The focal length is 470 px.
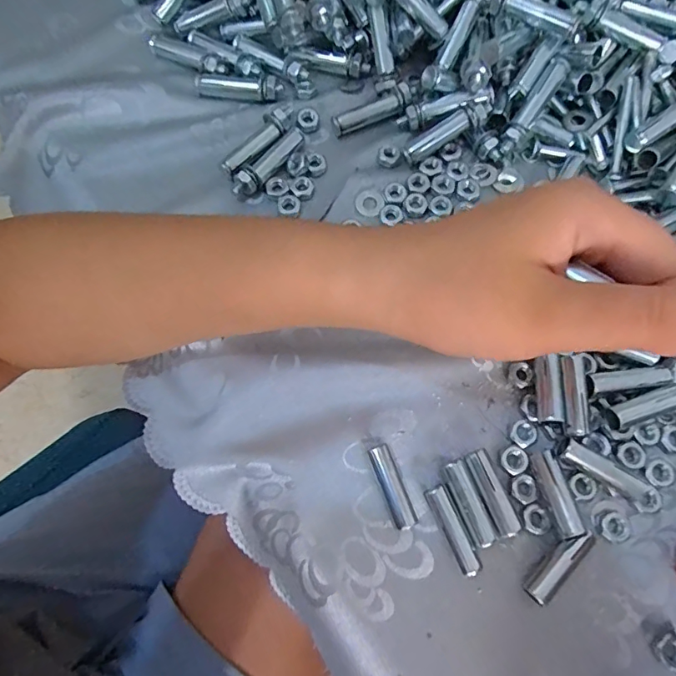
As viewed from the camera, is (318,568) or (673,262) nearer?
(673,262)

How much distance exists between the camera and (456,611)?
21.0 cm

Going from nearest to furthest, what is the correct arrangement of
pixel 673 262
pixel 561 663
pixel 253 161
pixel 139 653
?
pixel 673 262, pixel 561 663, pixel 253 161, pixel 139 653

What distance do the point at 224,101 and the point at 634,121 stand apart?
243mm

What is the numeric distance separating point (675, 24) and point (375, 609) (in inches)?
14.22

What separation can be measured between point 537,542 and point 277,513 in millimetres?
122

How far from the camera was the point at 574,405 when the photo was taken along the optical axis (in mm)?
224

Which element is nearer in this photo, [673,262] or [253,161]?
[673,262]

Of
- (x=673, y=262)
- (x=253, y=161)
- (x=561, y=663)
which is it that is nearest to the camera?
(x=673, y=262)

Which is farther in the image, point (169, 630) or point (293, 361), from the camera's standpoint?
point (169, 630)

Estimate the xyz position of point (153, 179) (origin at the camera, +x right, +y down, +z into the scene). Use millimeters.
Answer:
(-111, -96, 282)

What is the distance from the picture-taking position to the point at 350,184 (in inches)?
10.96

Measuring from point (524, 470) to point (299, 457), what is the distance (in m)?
0.108

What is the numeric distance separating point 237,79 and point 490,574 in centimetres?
31.3

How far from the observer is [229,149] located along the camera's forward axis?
0.280 metres

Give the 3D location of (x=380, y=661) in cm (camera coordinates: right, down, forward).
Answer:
(1.8, 14.2, 20.6)

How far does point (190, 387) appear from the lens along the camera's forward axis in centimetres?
24.5

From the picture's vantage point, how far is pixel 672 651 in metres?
0.203

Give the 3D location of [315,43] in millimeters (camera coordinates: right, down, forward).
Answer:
(-14, -189, 302)

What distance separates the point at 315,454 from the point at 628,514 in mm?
150

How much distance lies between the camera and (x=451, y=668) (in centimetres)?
20.3

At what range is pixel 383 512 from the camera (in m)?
0.223

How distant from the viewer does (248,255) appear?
0.605ft
